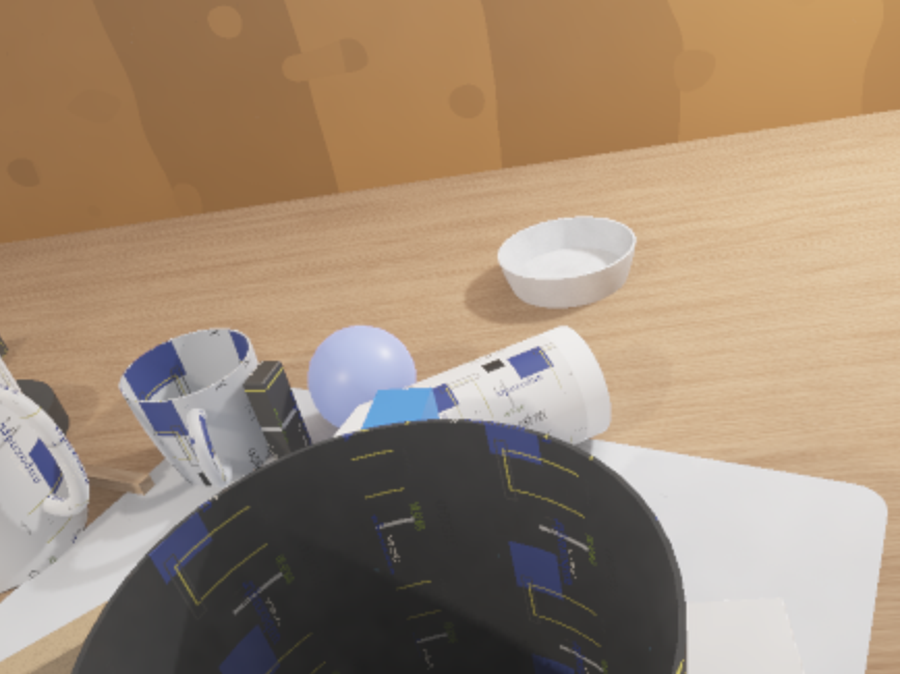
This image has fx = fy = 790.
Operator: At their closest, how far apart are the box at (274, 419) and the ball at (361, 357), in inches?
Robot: 0.4
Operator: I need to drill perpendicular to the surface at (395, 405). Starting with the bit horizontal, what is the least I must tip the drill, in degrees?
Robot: 90
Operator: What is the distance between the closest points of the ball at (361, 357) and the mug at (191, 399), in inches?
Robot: 1.1
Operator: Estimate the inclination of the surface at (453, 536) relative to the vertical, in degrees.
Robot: 1
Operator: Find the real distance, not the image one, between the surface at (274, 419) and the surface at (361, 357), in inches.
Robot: 2.5
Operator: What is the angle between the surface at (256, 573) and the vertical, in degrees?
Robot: 1
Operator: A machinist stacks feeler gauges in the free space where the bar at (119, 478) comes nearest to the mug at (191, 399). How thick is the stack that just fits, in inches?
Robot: 0.6
